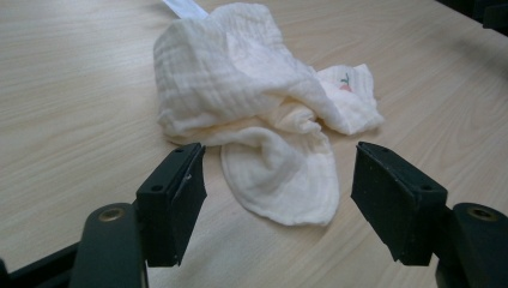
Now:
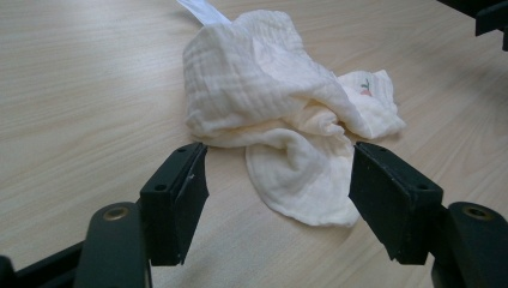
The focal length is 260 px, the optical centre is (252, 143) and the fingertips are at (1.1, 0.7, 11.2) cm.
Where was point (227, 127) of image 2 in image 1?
[199, 127]
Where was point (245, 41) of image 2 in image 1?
[217, 36]
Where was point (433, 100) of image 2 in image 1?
[413, 93]
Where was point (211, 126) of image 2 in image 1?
[183, 126]
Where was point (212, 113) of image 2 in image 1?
[183, 112]
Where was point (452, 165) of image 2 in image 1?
[429, 159]
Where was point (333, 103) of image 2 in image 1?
[309, 100]
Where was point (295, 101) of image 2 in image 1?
[269, 98]
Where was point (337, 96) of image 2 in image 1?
[313, 93]
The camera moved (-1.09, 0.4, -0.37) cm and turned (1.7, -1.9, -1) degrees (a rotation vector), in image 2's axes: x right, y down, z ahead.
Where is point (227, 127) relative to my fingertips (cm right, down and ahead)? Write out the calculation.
Same point in image 1: (199, 127)
Lens distortion: small
With the camera's turn undone = (199, 127) rotated by (-1.7, 1.9, 1) degrees = (208, 134)
Disparity in x = 208 - 227 = -19 px
Pixels from centre = 208 - 252 = -44 px
Depth = (focal length × move right - pixels from centre × move ahead) / disparity = (260 × (-1.09) - (-44) × (-0.37)) / (-19) = (-283.4 - 16.28) / (-19) = -299.68 / (-19) = 15.8 cm
Right of the camera = (x - centre x) × depth / focal length = (227 - 252) × 15.8 / 260 = -1.5 cm
Down from the camera = (y - centre y) × depth / focal length = (127 - 143) × 15.8 / 260 = -1.0 cm
From the fingertips = (right, down, depth) - fingertips = (-1.5, -1.0, 15.8) - (1.1, 0.7, 11.2) = (-2.6, -1.7, 4.6) cm
Between the fingers? no
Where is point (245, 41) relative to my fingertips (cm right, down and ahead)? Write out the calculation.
Same point in image 1: (217, 36)
Lens distortion: small
With the camera's turn undone = (217, 36) rotated by (-1.7, 1.9, 1) degrees = (228, 45)
Disparity in x = 228 - 245 = -17 px
Pixels from centre = 228 - 252 = -24 px
Depth = (focal length × move right - pixels from centre × move ahead) / disparity = (260 × (-1.09) - (-24) × (-0.37)) / (-17) = (-283.4 - 8.88) / (-17) = -292.28 / (-17) = 17.2 cm
Right of the camera = (x - centre x) × depth / focal length = (245 - 252) × 17.2 / 260 = -0.5 cm
Down from the camera = (y - centre y) × depth / focal length = (41 - 143) × 17.2 / 260 = -6.7 cm
From the fingertips = (right, down, depth) - fingertips = (-0.5, -6.7, 17.2) - (1.1, 0.7, 11.2) = (-1.6, -7.4, 6.0) cm
Between the fingers? no
